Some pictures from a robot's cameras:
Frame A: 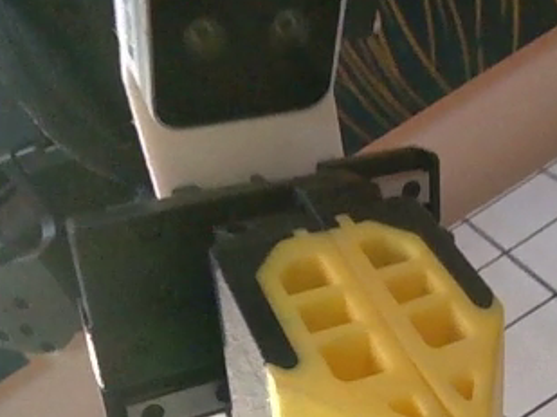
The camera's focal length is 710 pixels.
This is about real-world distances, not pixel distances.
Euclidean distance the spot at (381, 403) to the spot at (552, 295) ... 506 millimetres
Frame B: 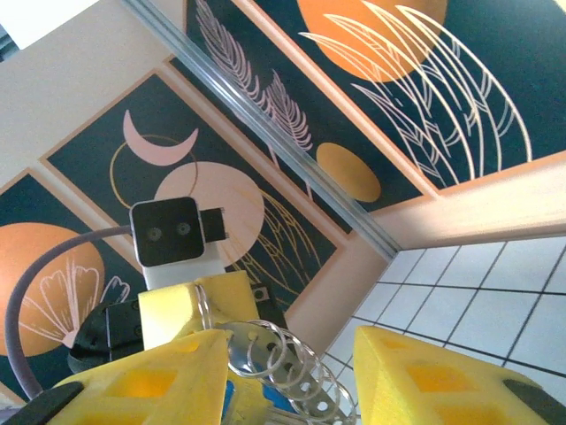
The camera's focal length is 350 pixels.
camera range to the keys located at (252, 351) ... 130 millimetres
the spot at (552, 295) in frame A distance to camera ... 576 millimetres
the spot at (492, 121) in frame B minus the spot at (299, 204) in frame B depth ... -415 millimetres
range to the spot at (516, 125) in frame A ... 806 millimetres
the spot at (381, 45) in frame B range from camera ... 484 millimetres
